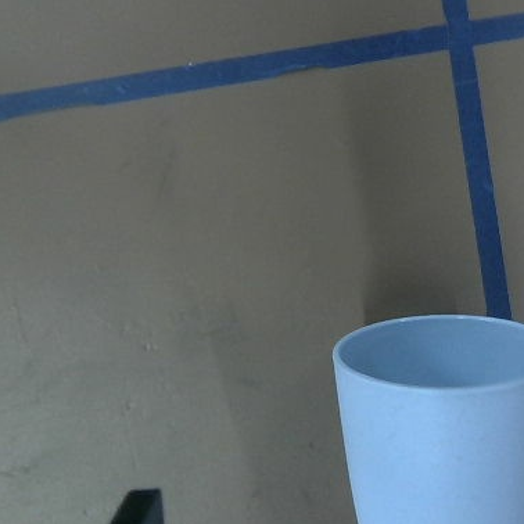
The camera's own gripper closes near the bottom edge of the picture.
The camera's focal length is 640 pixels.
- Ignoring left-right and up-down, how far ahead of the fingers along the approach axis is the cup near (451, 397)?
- It's 3.6 cm.
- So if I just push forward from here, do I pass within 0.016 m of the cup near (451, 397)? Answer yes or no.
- no
